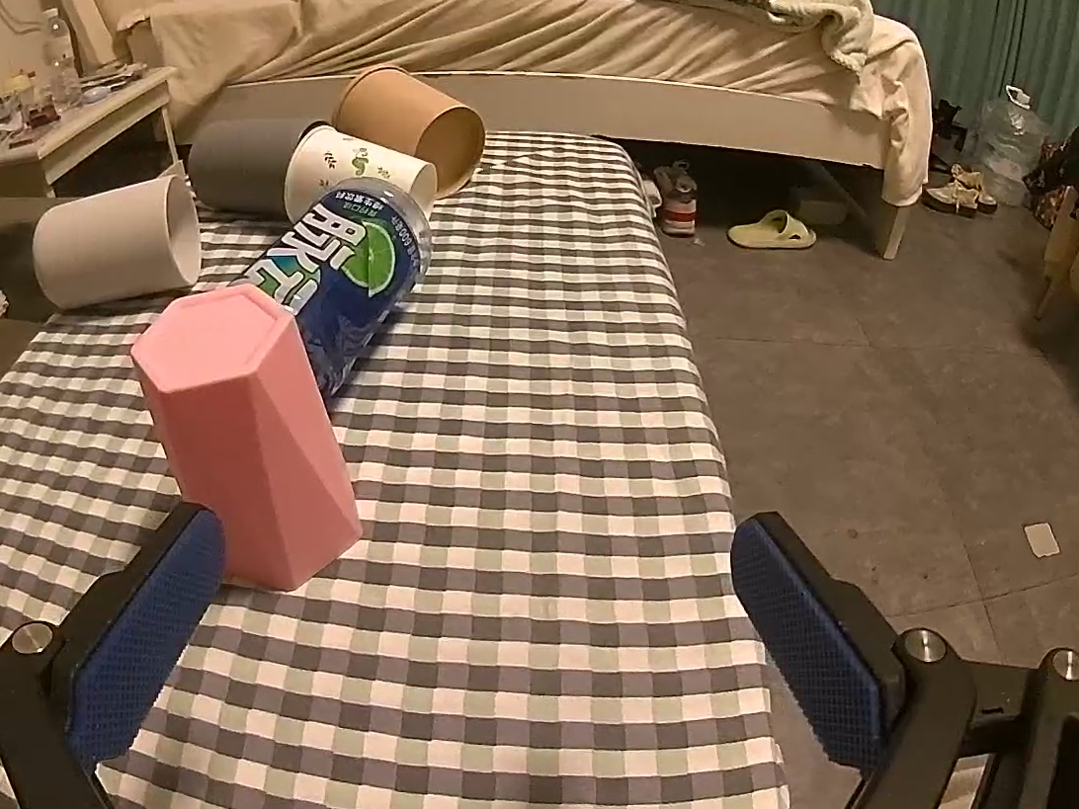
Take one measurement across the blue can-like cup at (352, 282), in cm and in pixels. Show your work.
Physical span ≈ 6.2 cm
Edge pixels: (294, 223), (387, 318)
Apparent span = √((387 − 294)² + (318 − 223)²) = 133 px
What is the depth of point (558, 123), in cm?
123.4
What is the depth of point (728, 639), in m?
0.178
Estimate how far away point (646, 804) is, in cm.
13.6
